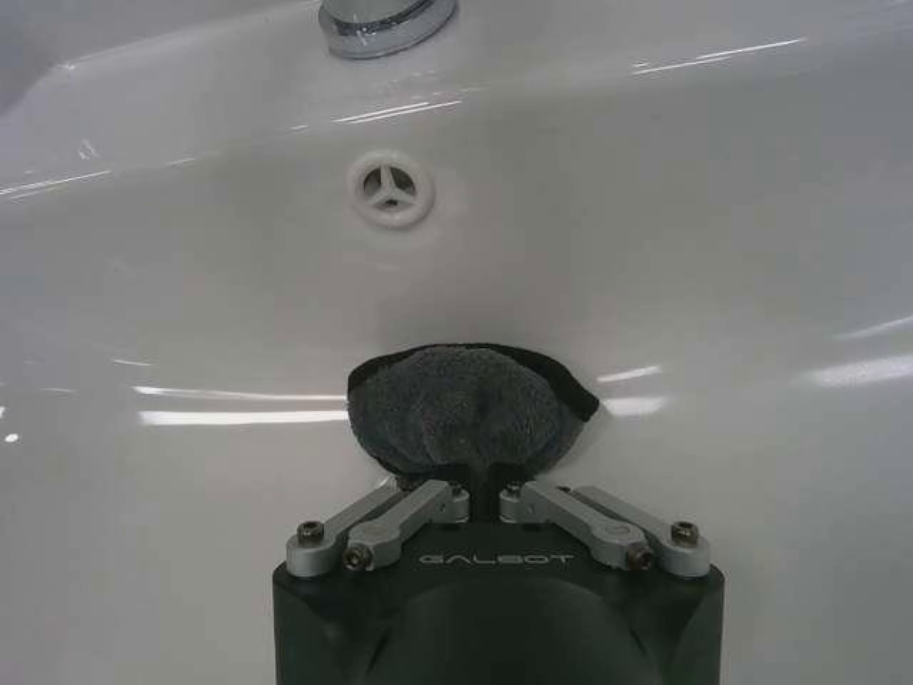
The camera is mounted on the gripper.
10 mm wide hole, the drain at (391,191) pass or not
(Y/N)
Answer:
N.
